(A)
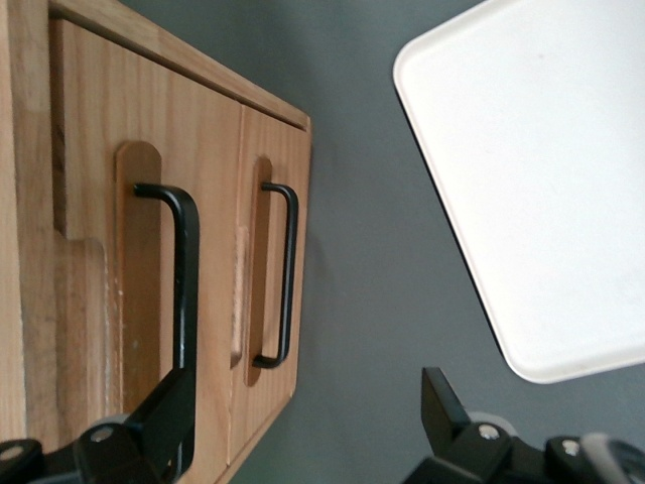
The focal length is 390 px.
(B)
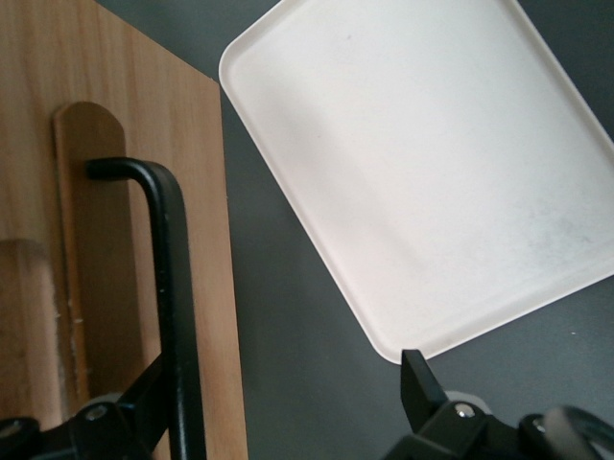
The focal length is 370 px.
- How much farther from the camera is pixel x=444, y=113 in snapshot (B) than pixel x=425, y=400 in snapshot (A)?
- 22.2 cm
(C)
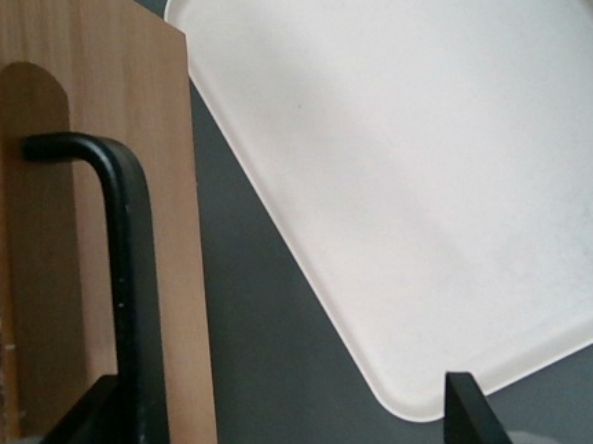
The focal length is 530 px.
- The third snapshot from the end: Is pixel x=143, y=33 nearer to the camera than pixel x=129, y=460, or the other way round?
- pixel x=129, y=460
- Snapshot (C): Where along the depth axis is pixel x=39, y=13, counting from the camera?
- 16.7 cm
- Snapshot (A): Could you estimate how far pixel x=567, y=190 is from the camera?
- 38.9 cm
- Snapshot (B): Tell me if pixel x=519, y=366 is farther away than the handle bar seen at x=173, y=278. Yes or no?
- yes
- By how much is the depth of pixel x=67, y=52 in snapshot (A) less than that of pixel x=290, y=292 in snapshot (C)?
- 25.9 cm
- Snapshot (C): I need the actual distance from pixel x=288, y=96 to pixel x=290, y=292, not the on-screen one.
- 15.1 cm
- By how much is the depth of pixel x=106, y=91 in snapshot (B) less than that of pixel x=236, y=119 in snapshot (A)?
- 13.5 cm
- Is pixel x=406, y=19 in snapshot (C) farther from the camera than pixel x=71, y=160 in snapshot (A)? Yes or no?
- yes
